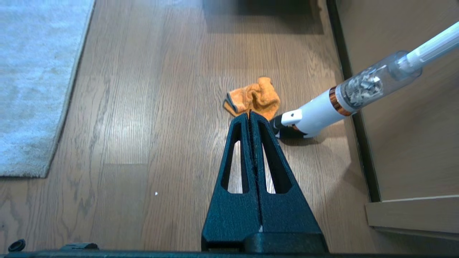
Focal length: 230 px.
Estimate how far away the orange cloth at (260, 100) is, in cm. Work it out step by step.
Physical size ~ 15.4 cm
Edges: (231, 114), (277, 93)
Size in pixels = sqrt((277 - 231)**2 + (114 - 93)**2) = 51 px
Distance from the camera = focal length * physical size / size in pixels = 230 * 15.4 / 51 = 69.5 cm
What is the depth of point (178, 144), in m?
0.689
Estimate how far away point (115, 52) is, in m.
0.801
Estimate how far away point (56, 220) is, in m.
0.604
